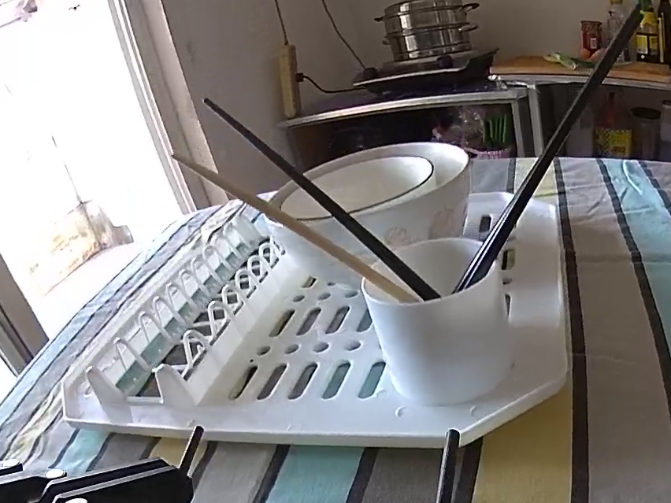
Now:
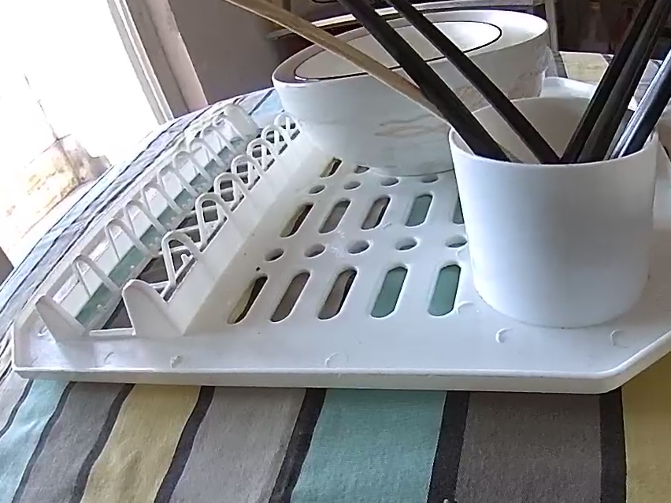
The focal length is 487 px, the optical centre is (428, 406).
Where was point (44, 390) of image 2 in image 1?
[89, 438]
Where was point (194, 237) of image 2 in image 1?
[206, 332]
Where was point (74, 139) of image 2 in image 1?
[96, 205]
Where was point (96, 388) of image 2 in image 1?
[131, 439]
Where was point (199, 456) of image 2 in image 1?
[204, 488]
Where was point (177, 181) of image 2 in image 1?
[194, 282]
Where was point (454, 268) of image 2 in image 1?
[382, 364]
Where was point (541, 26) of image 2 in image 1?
[461, 165]
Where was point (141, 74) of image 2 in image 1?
[163, 156]
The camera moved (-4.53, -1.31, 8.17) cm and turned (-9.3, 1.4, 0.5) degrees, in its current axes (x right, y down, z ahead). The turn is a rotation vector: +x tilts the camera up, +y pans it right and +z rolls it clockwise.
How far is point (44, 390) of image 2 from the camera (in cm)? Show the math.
In image 1: (89, 438)
Lens distortion: too large to triangulate
Depth by eye ≈ 21.2 cm
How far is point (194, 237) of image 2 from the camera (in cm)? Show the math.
In image 1: (206, 332)
Lens distortion: too large to triangulate
Depth by eye ≈ 25.7 cm
